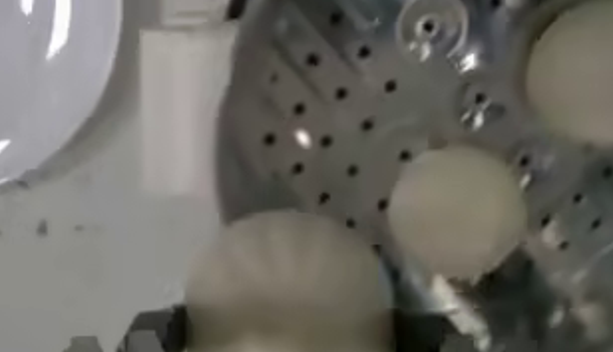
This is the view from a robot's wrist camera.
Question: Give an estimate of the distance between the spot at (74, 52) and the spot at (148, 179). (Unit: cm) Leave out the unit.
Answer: 18.8

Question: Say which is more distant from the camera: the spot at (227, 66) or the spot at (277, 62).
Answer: spot at (277, 62)

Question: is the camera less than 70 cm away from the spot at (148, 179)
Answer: Yes

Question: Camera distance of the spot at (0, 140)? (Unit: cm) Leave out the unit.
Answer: 47.9

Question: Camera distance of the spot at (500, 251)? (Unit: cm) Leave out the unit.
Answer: 36.1

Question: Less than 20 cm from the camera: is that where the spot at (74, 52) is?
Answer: No

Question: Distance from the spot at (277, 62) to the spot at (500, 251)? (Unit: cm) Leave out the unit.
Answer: 15.6

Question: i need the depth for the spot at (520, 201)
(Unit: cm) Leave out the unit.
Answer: 36.1

